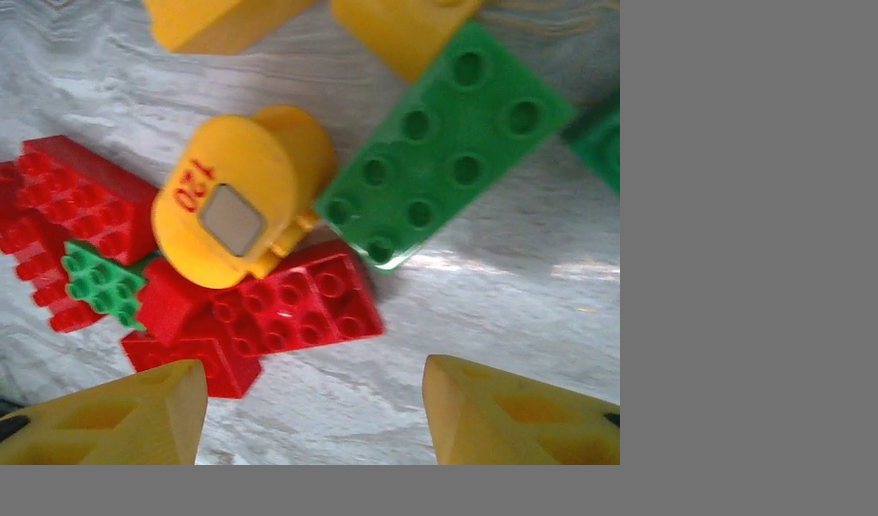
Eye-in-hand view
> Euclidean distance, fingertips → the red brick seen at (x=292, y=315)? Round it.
about 4cm
